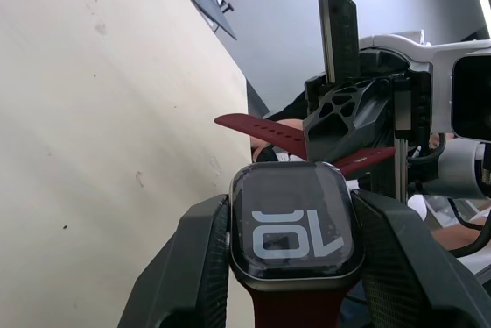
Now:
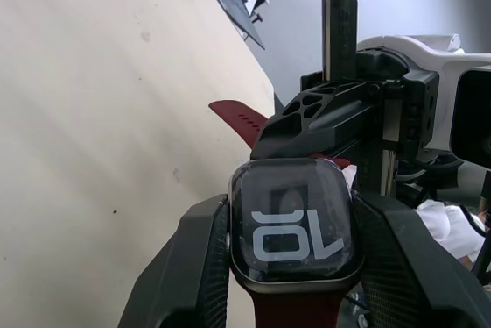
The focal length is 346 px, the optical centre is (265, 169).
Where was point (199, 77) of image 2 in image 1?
[164, 71]
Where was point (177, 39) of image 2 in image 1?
[138, 30]
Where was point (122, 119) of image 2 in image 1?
[75, 121]
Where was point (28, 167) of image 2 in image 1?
out of view
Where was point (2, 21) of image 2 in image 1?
out of view
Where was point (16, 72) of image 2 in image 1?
out of view
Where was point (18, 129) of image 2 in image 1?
out of view
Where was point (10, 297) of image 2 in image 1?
out of view
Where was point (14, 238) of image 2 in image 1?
out of view
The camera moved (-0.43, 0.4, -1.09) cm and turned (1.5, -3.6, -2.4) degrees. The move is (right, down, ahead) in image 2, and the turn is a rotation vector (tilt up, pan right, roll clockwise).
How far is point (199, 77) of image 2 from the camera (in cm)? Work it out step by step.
In image 1: (164, 71)
Lens distortion: small
With the camera's turn undone = (164, 71) rotated by (-1.5, 3.6, 2.4) degrees = (192, 79)
Shift in x = 192 - 199 = -7 px, too small to triangulate
Estimated depth: about 29.9 cm
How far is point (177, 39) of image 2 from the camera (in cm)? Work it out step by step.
In image 1: (138, 30)
Lens distortion: small
With the camera's turn undone = (138, 30) rotated by (-1.5, 3.6, 2.4) degrees = (169, 38)
Shift in x = 169 - 177 = -8 px, too small to triangulate
Estimated depth: about 29.4 cm
